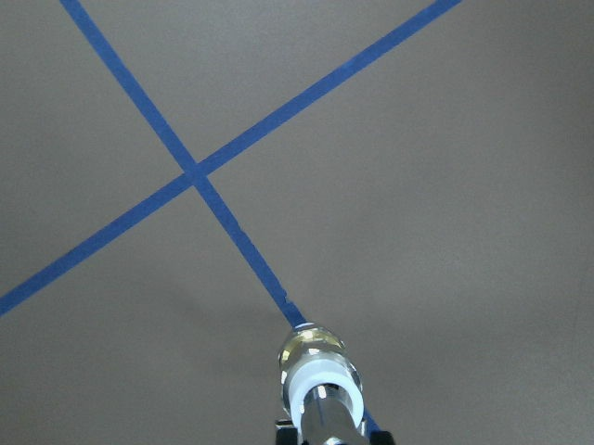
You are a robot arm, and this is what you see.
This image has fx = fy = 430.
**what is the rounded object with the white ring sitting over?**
it's over one of the blue lines on the grey surface.

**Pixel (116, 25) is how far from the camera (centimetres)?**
28.1 centimetres.

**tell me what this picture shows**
it shows a grey surface with crossing blue lines and a rounded object with a white ring near the bottom edge.

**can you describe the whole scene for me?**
a plain grey surface is seen from above, with two straight blue lines crossing on it. near the bottom there's a rounded, shiny object with a white ring, and something dark is in front of it at the photo's edge. the rest of the surface looks empty.

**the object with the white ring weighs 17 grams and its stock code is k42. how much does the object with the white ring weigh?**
it weighs 17 grams.

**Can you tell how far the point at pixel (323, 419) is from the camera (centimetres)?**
16.3 centimetres.

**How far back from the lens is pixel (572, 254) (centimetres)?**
30.0 centimetres.

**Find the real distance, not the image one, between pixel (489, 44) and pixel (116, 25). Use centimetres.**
25.3 centimetres.

